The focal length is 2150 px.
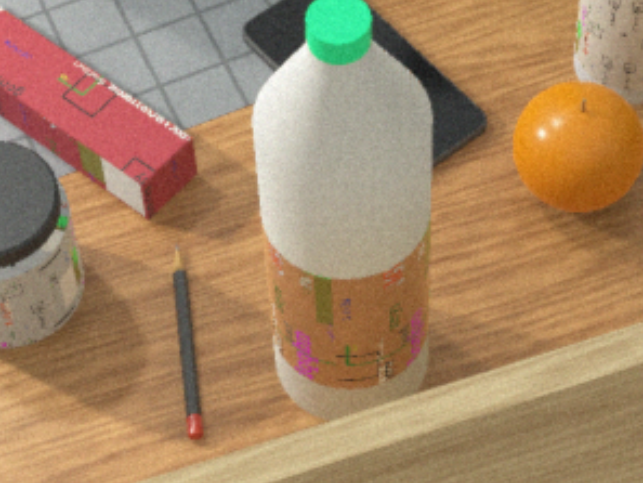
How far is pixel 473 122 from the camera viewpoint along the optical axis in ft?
4.323

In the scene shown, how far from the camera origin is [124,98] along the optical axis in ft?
4.258

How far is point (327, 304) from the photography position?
1111 mm

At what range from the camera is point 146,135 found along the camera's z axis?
1.283 m

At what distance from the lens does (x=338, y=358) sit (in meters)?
1.157
